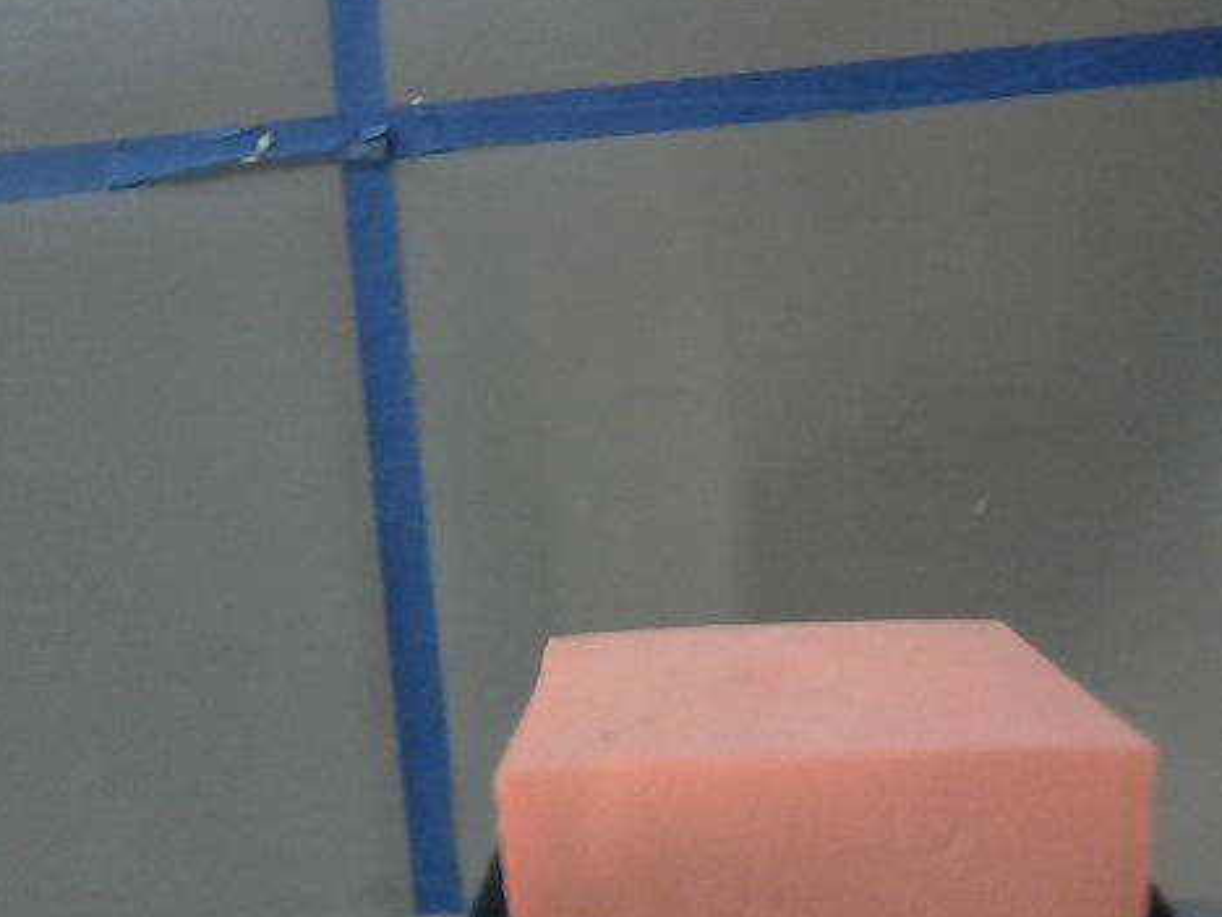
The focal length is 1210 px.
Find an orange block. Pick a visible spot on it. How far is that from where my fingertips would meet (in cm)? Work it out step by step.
Where the fingertips would meet: at (793, 840), depth ~ 16.0 cm
Orange block: at (844, 824), depth ~ 10.6 cm
Ahead = object depth - fingertip depth = 10.6 - 16.0 = -5.4 cm
Right of the fingertips ~ 0.0 cm
Down from the fingertips ~ -2.1 cm
Total distance = sqrt(ahead**2 + right**2 + down**2) = sqrt((-5.4)**2 + 0.0**2 + (-2.1)**2) = 5.8 cm
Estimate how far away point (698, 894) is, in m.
0.11
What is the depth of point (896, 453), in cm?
23.6
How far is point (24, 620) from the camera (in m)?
0.24
